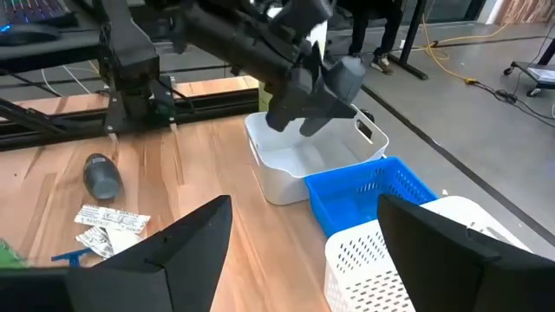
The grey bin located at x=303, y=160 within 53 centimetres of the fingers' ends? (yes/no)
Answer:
yes
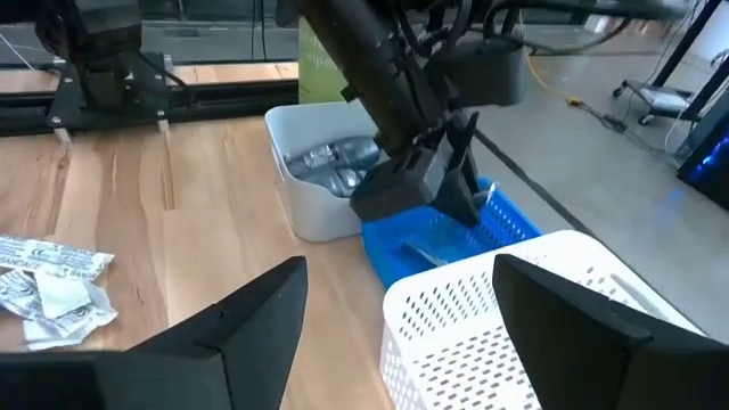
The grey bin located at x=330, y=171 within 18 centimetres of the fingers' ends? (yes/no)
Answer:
no
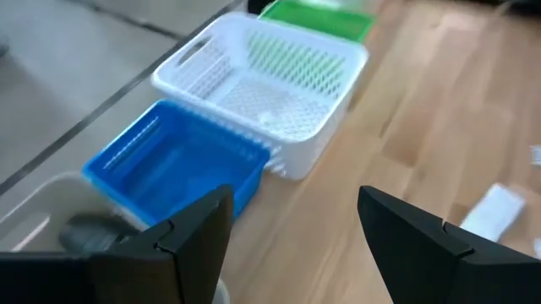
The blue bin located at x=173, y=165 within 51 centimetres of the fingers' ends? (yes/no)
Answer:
yes
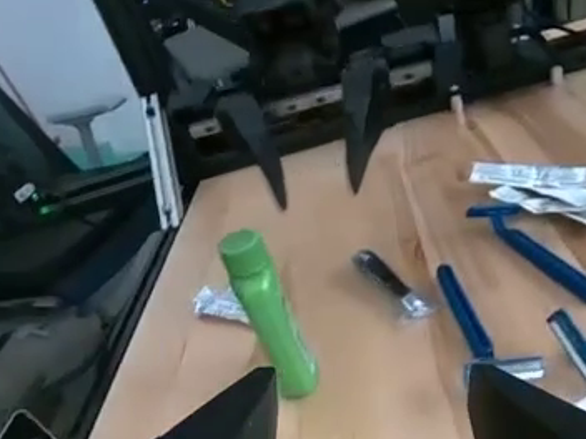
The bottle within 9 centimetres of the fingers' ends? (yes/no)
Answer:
no
